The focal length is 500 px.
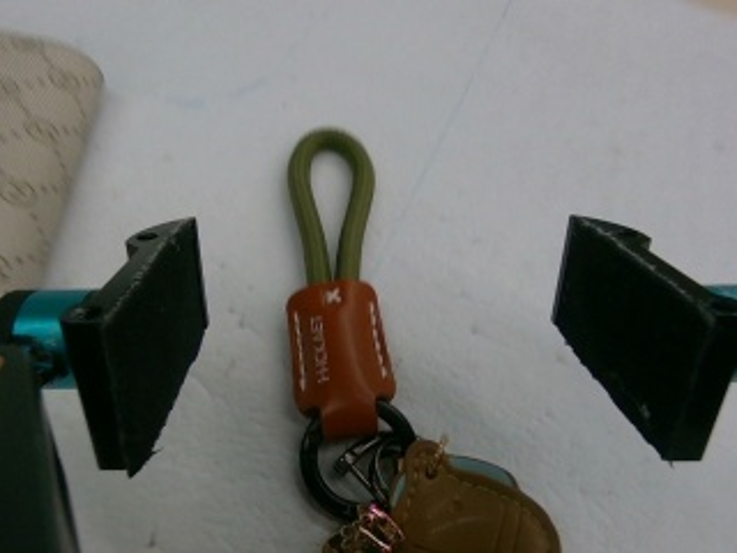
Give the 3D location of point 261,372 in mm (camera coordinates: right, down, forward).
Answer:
(-28, 25, 128)

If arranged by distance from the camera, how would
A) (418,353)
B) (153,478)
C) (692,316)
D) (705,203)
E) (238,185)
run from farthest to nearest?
1. (705,203)
2. (238,185)
3. (418,353)
4. (153,478)
5. (692,316)

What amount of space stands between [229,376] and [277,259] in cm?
3.9

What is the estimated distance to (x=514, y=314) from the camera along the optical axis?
147mm

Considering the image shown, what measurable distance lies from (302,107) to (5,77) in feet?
0.309

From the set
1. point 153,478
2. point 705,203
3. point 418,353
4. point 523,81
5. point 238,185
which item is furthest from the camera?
point 523,81

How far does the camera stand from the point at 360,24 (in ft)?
0.723

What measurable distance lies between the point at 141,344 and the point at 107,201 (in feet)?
0.310

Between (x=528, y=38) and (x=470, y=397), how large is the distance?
0.176 meters

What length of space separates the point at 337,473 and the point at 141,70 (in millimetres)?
163

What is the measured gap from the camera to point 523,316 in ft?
0.483

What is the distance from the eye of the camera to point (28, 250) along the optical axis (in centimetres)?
12.1

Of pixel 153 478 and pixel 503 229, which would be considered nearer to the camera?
pixel 153 478

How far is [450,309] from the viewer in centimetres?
14.6

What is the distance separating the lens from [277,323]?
0.448 ft

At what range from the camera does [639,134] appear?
0.200 m

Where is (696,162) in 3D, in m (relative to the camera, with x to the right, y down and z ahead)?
(0.123, -0.043, 0.194)

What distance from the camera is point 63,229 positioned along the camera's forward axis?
0.470ft

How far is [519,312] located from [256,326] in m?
0.075

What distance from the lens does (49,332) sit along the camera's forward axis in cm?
7.4

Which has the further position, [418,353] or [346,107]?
[346,107]

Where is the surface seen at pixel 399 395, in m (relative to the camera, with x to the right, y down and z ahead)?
(0.008, 0.031, 0.130)

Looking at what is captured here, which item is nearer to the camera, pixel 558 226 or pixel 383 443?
pixel 383 443
